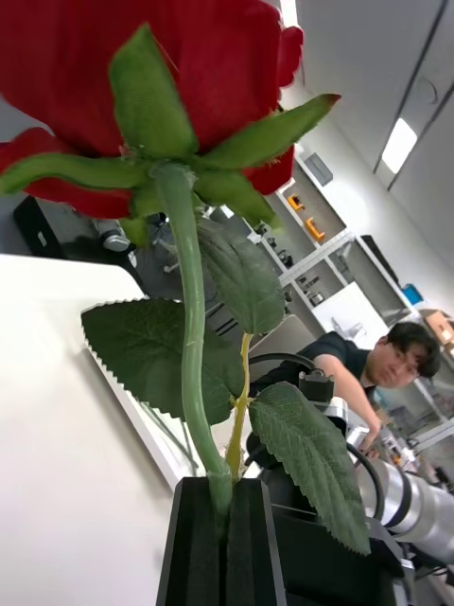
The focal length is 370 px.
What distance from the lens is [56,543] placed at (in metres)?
0.423

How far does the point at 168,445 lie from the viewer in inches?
27.46

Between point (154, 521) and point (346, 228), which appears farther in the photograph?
point (346, 228)

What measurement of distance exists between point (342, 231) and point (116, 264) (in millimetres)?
3877

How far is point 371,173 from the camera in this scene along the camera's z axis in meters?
5.374

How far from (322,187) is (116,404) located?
5342mm

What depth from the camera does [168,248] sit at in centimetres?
397.2

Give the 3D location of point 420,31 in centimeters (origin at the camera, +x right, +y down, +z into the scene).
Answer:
(148.2, -206.1, 278.3)

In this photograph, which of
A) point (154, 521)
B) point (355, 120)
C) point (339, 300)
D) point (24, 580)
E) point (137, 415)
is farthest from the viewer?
point (355, 120)

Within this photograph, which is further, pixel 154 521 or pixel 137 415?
pixel 137 415

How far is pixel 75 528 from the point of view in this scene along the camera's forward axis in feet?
1.483

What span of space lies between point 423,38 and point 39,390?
141.56 inches

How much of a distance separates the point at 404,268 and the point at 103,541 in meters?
5.535

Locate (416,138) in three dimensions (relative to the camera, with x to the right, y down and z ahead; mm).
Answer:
(1963, -1687, 3764)

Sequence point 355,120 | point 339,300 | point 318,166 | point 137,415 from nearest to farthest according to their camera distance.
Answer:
point 137,415 < point 339,300 < point 355,120 < point 318,166

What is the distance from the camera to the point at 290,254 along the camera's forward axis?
217.67 inches

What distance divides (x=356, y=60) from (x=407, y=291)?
2929 millimetres

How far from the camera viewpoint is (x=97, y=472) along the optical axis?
535mm

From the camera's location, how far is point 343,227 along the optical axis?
5346mm

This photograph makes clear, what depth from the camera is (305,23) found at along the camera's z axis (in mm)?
4292

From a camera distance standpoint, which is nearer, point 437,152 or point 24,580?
point 24,580

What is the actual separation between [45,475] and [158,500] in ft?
0.680

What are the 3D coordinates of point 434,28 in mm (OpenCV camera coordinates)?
(1507, -1974, 2640)
